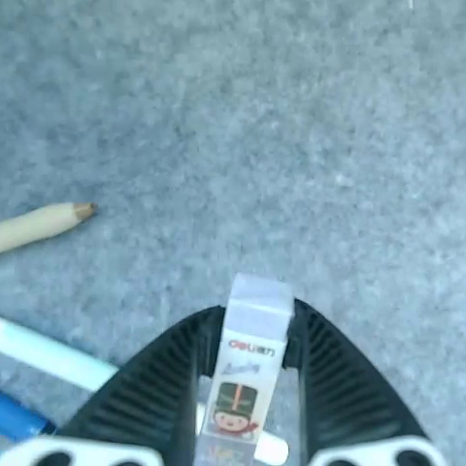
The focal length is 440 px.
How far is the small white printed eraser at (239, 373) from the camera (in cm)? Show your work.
Physical size ≈ 1.6 cm
Edge pixels: (214, 368), (276, 381)
Size in pixels = √((276 − 214)² + (381 − 368)²) = 63 px
Depth = focal length × physical size ÷ size in pixels = 440 × 1.6 ÷ 63 = 11.2 cm
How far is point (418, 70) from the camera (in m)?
0.14
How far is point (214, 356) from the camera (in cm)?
11.2
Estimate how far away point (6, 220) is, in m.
0.17
